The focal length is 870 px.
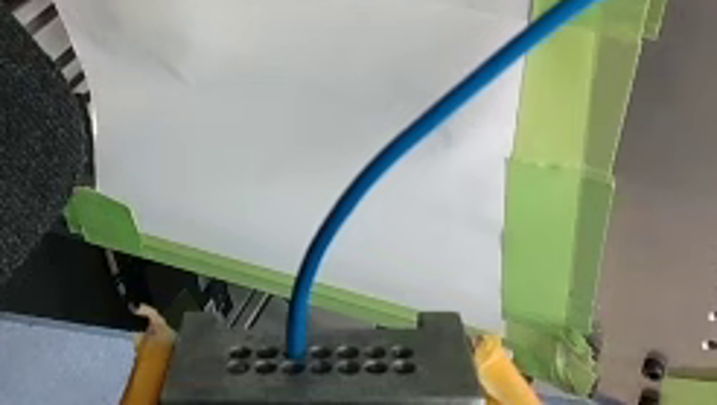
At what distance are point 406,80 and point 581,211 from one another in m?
0.093

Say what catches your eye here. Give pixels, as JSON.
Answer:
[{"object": "grey holed block", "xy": [324, 374]}]

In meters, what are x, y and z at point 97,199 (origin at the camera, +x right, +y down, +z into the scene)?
(-0.164, -0.002, 0.544)

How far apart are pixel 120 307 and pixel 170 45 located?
0.529m

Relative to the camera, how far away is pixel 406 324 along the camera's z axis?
0.495 metres

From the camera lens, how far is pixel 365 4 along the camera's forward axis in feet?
1.172

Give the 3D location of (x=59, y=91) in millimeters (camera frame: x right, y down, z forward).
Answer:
(-170, -63, 495)

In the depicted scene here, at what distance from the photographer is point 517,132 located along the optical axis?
1.192ft

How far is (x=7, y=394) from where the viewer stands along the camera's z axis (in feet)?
1.895

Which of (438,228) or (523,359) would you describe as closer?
(438,228)

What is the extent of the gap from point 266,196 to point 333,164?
0.058m

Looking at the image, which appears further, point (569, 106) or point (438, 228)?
point (438, 228)

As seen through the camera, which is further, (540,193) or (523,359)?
(523,359)

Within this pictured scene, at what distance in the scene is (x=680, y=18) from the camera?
0.994 feet

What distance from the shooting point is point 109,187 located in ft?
1.755

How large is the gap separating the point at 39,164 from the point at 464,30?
263mm

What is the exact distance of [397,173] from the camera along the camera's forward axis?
409 millimetres

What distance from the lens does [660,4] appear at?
0.993 ft
